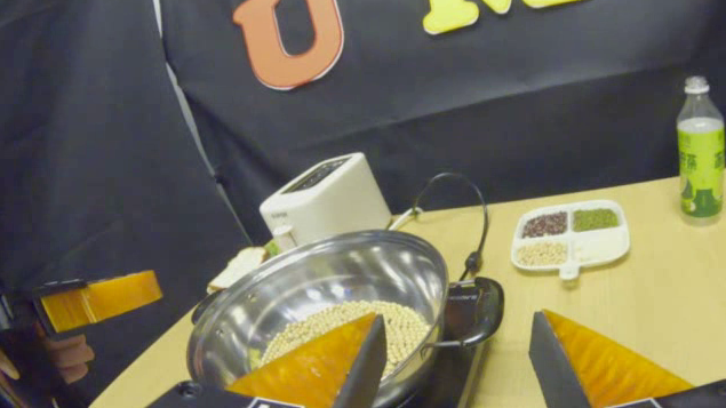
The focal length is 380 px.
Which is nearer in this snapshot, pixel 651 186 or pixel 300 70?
pixel 651 186

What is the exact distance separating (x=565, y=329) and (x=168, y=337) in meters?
0.768

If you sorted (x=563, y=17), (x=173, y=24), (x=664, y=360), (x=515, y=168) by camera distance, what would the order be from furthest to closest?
1. (x=173, y=24)
2. (x=515, y=168)
3. (x=563, y=17)
4. (x=664, y=360)

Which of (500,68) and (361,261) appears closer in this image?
(361,261)

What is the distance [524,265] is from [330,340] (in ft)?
1.210

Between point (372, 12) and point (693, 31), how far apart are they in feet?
2.186

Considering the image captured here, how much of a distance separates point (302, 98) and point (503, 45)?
47.9 centimetres

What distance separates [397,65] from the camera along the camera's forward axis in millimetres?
727

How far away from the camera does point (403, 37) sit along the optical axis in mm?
692

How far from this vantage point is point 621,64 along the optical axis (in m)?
0.518

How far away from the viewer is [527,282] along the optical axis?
41.2 cm

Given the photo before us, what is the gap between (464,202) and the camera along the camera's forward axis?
2.547 feet

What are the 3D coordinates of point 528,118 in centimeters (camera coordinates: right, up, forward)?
(32.3, 19.3, 65.6)

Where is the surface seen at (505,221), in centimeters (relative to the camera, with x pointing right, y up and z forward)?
(23.1, -3.4, 56.9)

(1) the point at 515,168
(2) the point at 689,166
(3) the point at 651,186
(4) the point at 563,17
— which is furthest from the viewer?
(1) the point at 515,168

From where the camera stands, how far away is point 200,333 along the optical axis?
330mm

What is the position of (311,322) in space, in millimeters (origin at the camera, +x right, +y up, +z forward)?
(-61, -144, 380)

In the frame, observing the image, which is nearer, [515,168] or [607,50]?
[607,50]

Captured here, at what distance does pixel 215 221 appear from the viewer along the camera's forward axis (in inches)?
41.93

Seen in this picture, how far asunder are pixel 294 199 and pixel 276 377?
1.448 ft

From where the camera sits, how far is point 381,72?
74.8 centimetres

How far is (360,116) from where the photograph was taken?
81.2 cm

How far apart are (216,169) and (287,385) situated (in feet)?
3.452
